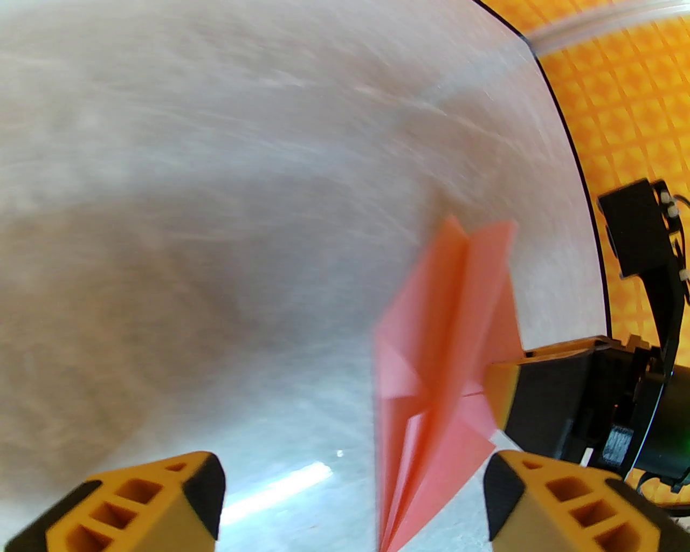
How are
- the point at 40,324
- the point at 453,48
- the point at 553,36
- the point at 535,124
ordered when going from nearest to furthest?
the point at 40,324 < the point at 453,48 < the point at 535,124 < the point at 553,36

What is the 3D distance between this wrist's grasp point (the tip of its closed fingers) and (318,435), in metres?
0.06

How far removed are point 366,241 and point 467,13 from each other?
365mm

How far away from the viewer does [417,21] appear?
0.24 meters

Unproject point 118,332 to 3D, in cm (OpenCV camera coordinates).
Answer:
(-7.7, 1.5, 10.5)

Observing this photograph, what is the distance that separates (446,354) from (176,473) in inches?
6.33

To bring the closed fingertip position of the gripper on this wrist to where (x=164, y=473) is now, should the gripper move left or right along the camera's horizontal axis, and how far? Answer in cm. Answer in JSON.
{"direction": "left", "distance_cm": 3.9}

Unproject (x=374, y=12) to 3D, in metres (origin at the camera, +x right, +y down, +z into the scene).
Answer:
(0.023, -0.204, 0.204)

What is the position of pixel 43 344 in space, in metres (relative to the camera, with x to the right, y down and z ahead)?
(-0.101, 0.018, 0.087)

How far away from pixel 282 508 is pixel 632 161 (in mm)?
672

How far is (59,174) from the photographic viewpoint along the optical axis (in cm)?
9.2

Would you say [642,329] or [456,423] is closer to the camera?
[456,423]

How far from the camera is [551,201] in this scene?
0.34 metres

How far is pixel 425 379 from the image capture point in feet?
0.62

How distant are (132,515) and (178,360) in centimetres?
6.6

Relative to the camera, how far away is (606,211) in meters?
0.13

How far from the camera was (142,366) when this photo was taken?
0.355ft

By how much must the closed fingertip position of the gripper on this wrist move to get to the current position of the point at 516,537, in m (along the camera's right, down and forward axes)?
(0.046, 0.013, -0.029)

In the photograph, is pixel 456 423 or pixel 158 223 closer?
pixel 158 223

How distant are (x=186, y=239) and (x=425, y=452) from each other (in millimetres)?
157

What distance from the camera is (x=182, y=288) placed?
12.0cm

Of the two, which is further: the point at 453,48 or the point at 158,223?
the point at 453,48

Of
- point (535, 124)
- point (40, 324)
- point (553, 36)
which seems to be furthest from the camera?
point (553, 36)

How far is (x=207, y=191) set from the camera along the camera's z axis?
0.13 meters

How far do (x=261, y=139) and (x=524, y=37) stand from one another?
2.071 ft

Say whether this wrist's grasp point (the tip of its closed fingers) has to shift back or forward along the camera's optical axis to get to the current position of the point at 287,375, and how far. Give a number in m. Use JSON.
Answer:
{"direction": "forward", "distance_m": 0.050}

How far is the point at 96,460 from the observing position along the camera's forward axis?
92mm
